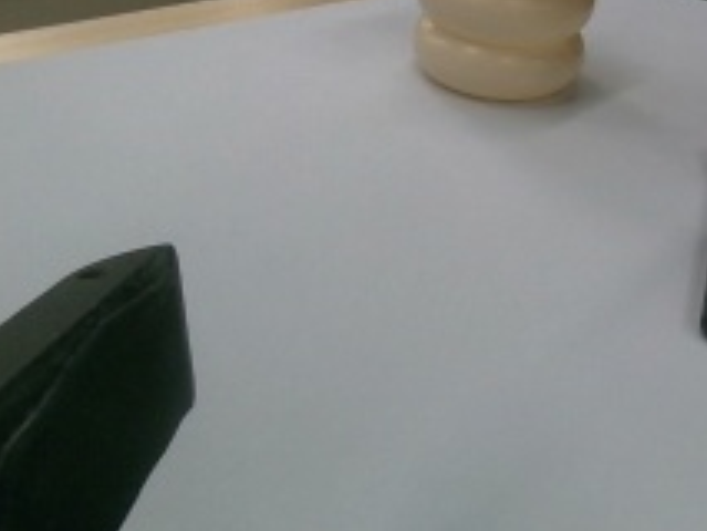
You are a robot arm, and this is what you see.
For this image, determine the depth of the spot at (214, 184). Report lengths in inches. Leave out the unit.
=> 12.8
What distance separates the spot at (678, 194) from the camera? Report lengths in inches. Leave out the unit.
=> 12.7
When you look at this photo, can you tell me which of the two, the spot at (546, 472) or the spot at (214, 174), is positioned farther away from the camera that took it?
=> spot at (214, 174)
